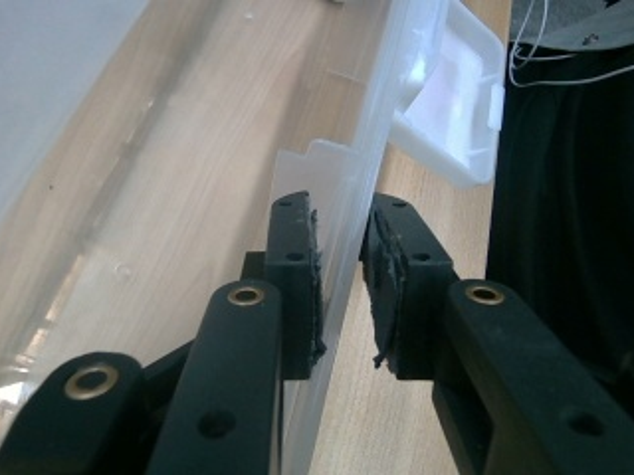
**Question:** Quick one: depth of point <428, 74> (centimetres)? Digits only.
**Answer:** 11.8

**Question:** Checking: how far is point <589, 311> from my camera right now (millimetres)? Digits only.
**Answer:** 207

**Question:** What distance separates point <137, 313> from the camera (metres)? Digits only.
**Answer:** 0.174

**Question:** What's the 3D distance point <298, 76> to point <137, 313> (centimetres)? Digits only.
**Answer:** 14.9

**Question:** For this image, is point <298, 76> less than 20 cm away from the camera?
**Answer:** Nope

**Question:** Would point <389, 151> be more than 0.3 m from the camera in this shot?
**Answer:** Nope

